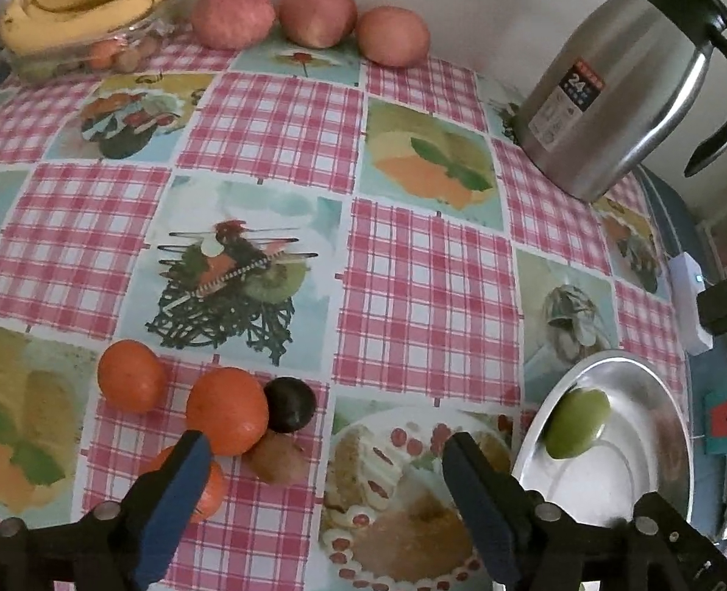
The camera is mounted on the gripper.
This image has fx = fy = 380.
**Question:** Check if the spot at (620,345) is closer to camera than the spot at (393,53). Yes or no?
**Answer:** Yes.

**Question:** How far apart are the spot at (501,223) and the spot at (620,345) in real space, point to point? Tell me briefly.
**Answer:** About 15.0cm.

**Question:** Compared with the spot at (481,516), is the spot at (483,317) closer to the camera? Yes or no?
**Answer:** No.

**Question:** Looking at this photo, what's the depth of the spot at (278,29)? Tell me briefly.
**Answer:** The camera is 32.4cm from the spot at (278,29).

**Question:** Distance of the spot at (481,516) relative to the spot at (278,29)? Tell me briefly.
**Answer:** I get 43.8cm.

